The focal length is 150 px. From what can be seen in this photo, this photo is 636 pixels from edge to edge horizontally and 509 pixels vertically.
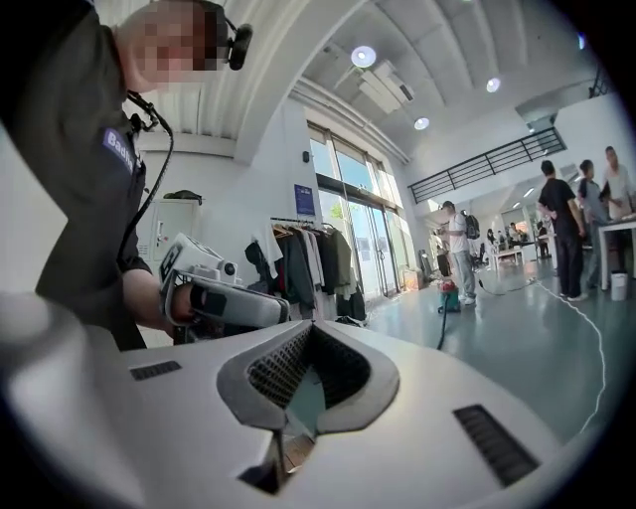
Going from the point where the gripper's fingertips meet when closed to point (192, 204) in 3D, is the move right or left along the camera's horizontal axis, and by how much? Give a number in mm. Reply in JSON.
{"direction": "left", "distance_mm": 867}

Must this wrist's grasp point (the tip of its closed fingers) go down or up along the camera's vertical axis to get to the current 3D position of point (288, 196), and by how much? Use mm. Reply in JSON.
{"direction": "up", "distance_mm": 764}

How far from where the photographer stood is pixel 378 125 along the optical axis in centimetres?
422.0

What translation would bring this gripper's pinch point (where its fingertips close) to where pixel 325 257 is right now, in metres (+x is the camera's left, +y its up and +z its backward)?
(-0.116, -0.026, -1.394)

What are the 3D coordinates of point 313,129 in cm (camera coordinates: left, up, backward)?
(2.5, 298.6, -312.9)

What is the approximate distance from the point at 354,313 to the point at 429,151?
21.217ft

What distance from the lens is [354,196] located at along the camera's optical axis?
3284mm

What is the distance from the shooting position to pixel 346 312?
188.3 cm

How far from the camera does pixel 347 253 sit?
164.4 cm

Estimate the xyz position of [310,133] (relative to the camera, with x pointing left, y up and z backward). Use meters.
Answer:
(0.094, 2.756, -3.023)

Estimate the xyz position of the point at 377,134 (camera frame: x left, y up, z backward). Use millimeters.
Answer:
(-1932, 3568, -3757)

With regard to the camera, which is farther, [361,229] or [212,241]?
[361,229]

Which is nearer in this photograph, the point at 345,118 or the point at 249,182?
the point at 249,182

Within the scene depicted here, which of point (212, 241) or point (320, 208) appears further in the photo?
point (320, 208)

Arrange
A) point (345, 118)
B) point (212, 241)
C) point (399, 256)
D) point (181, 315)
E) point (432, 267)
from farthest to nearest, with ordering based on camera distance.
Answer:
point (432, 267), point (399, 256), point (345, 118), point (212, 241), point (181, 315)

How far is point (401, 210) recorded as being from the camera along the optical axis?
172.43 inches

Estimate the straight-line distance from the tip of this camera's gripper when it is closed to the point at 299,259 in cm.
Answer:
121.6

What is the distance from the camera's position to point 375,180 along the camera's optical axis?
13.653 feet

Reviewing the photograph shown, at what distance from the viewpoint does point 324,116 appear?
297.1cm

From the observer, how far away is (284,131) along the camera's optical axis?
210.0cm

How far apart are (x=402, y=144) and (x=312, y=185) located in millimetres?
5507

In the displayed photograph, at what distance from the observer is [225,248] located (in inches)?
53.78

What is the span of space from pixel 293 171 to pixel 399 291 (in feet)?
12.755

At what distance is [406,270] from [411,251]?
32.96 inches

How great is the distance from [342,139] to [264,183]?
3.383m

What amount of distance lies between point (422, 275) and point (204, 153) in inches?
217.94

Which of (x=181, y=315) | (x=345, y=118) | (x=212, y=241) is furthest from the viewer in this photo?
(x=345, y=118)
